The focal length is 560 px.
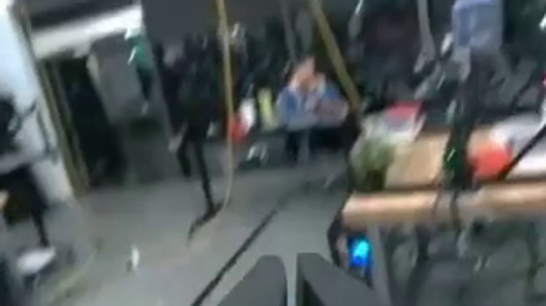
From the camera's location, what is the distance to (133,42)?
4.346 m

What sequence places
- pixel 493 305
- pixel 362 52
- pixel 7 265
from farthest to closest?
pixel 362 52
pixel 7 265
pixel 493 305

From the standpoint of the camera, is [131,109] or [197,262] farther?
[131,109]

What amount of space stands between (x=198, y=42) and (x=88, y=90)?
103.9 centimetres

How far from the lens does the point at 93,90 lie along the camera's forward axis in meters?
4.472

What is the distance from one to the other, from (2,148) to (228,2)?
194.2cm

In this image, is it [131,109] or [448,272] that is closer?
[448,272]

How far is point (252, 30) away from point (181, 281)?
190.3 centimetres

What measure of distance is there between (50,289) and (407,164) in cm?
235.9

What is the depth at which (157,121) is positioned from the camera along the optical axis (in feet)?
14.595

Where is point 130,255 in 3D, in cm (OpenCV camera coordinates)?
(-96.5, 68.9, 365.8)

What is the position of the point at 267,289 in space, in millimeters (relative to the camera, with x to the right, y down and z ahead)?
(-1, 22, 87)

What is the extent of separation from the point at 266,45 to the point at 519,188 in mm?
2525

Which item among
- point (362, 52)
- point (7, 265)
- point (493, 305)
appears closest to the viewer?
point (493, 305)

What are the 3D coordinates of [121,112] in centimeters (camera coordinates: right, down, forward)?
(-123.9, -32.6, 448.0)

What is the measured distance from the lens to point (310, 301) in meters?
0.087

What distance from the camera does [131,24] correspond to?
4.328m

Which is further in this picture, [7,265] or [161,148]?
[161,148]

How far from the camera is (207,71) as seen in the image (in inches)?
165.47

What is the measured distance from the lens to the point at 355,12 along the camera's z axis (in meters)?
3.900

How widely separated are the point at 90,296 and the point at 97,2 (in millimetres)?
2366

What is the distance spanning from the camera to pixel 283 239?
3.494 meters

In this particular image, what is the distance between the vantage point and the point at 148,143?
451.4 centimetres
